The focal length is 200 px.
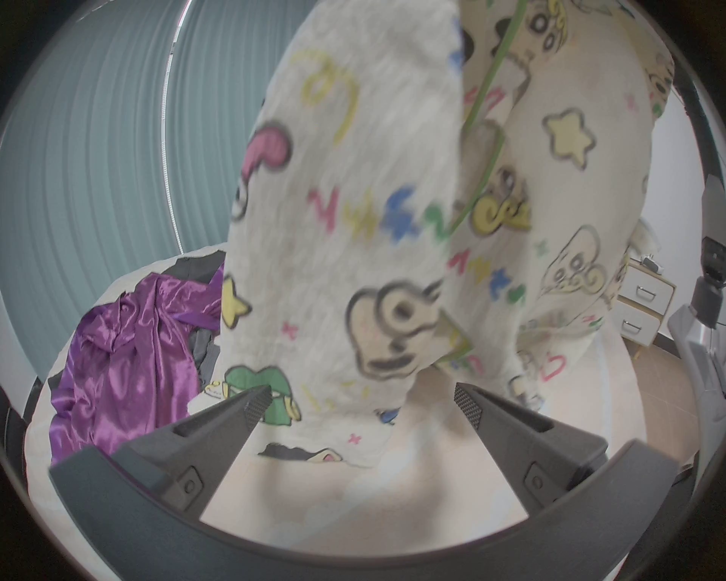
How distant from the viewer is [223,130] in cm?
87.8

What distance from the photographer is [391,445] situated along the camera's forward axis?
115 mm

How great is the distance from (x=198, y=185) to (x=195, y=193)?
0.048 meters

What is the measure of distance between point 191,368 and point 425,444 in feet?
0.731

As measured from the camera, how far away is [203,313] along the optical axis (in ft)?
0.687

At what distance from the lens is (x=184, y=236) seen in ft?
3.122

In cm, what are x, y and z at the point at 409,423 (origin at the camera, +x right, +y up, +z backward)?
(3.6, -10.1, -12.9)

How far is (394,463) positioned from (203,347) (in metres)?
0.238

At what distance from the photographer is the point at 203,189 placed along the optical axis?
0.946 meters

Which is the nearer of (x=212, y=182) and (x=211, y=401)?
(x=211, y=401)

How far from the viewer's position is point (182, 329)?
17.5cm

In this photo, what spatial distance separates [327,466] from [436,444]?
0.253ft

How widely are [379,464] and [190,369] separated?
0.192 metres

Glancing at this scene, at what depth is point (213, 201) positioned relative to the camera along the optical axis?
1.016 meters

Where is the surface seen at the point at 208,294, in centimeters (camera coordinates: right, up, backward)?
(-21.5, -0.6, -23.1)

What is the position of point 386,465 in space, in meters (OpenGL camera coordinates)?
(0.016, -0.116, -0.102)

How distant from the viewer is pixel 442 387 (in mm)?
156

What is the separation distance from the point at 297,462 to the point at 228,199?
1488 mm

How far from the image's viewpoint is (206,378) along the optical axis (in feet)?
0.532
